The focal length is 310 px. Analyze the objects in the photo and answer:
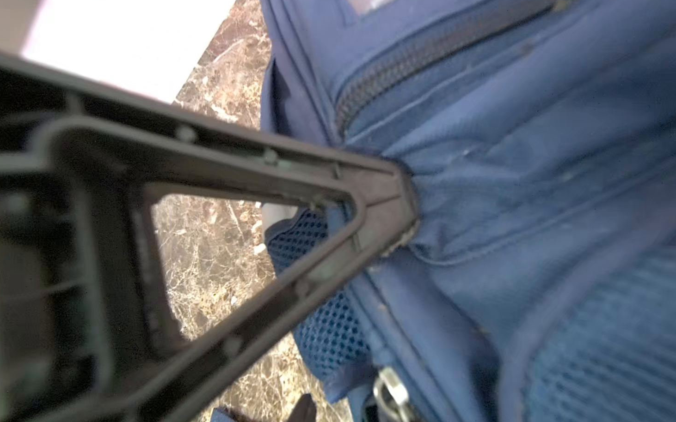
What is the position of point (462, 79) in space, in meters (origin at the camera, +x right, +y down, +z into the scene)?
(0.028, -0.027, 0.068)

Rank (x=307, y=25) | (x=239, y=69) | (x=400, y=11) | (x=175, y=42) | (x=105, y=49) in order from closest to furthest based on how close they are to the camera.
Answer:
(x=400, y=11) → (x=307, y=25) → (x=239, y=69) → (x=105, y=49) → (x=175, y=42)

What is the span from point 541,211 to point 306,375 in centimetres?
15.3

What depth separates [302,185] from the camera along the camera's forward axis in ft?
0.22

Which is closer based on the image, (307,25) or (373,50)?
(373,50)

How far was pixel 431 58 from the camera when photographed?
0.227 feet

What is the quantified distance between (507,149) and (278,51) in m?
0.10

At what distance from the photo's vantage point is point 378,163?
7.3 centimetres

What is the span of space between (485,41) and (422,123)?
21 millimetres

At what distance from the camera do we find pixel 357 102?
0.08m

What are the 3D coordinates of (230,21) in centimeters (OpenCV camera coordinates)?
(-11.5, -19.4, 35.0)

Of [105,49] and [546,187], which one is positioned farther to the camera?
[105,49]

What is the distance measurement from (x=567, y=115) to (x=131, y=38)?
47.2 centimetres

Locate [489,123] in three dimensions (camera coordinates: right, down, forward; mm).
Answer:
(32, -17, 64)

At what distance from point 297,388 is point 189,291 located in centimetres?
11.9

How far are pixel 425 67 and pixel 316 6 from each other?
4.5 cm

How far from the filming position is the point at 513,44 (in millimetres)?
64

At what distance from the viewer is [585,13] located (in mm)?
57

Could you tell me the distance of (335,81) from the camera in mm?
80

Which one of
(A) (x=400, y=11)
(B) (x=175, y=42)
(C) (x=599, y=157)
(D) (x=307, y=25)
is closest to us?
(C) (x=599, y=157)

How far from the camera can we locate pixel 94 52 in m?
0.37

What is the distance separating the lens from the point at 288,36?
0.372 feet

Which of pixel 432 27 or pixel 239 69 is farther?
pixel 239 69
